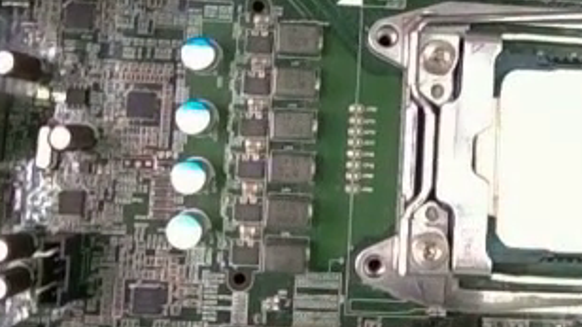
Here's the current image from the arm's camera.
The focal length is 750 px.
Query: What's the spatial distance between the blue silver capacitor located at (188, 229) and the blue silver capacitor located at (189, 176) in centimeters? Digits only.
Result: 1.2
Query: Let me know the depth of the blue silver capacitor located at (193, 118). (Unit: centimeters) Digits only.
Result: 17.5
